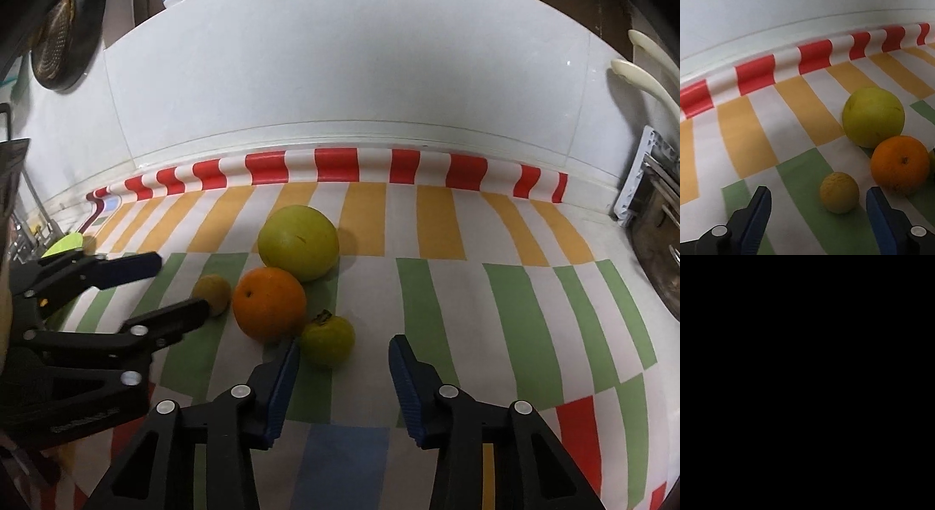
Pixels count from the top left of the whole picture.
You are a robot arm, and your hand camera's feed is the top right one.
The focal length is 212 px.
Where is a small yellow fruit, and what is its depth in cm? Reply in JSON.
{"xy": [839, 192], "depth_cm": 12.5}
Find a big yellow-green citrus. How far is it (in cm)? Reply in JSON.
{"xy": [873, 117], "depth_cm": 14.3}
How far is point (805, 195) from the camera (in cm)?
14.6
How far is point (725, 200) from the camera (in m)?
0.14
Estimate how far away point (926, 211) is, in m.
0.13
